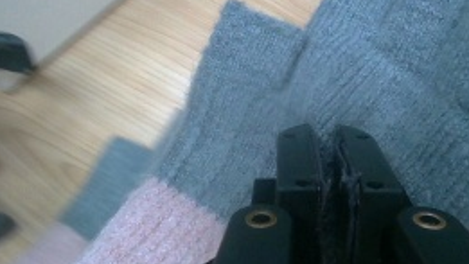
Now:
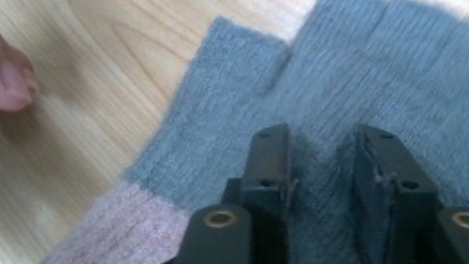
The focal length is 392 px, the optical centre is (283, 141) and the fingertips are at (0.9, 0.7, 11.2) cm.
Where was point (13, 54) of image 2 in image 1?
out of view
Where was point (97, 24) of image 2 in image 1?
[3, 132]
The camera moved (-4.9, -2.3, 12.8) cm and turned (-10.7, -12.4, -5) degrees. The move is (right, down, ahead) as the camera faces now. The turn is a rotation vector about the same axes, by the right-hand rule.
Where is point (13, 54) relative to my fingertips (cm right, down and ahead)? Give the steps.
Match in image 1: out of view, so can't triangulate
Estimated depth ≈ 13.0 cm
Right of the camera = (x − centre x) × depth / focal length = (13 − 283) × 13.0 / 392 = -9.0 cm
Down from the camera = (y − centre y) × depth / focal length = (54 − 141) × 13.0 / 392 = -2.9 cm
Offset = (right, down, depth) − fingertips = (-9.0, -2.9, 13.0) − (0.9, 0.7, 11.2) = (-9.9, -3.6, 1.8) cm
Is that point where the fingertips would close? no
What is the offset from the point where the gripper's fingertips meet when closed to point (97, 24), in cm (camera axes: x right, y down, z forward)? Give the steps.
Match in image 1: (3, 132)
Lens distortion: small
With the camera's turn undone = (3, 132) rotated by (10.7, 12.4, 5) degrees = (115, 44)
Disparity in y = 44 − 24 = 20 px
Pixels from centre = 44 − 141 = -97 px
Depth = (focal length × move down − pixels from centre × move ahead) / disparity = (392 × (-2.3) − (-97) × 12.8) / 20 = (-901.6 − (-1241.6)) / 20 = 340 / 20 = 17.0 cm
Right of the camera = (x − centre x) × depth / focal length = (97 − 283) × 17.0 / 392 = -8.1 cm
Down from the camera = (y − centre y) × depth / focal length = (24 − 141) × 17.0 / 392 = -5.1 cm
Offset = (right, down, depth) − fingertips = (-8.1, -5.1, 17.0) − (0.9, 0.7, 11.2) = (-9.0, -5.8, 5.8) cm
Is that point where the fingertips would close? no
